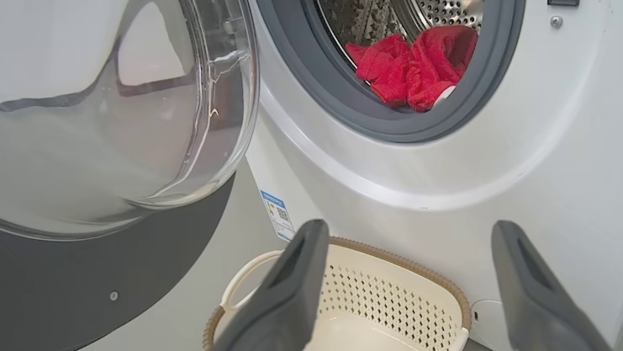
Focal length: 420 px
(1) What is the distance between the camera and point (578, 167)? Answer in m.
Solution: 0.289 meters
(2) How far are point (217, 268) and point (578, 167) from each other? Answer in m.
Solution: 0.665 meters
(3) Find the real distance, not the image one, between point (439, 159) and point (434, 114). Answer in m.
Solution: 0.055 meters
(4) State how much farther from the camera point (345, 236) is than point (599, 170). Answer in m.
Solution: 0.340 meters
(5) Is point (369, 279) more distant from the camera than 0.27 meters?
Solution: Yes
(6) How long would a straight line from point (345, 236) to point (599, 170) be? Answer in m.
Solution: 0.389 meters
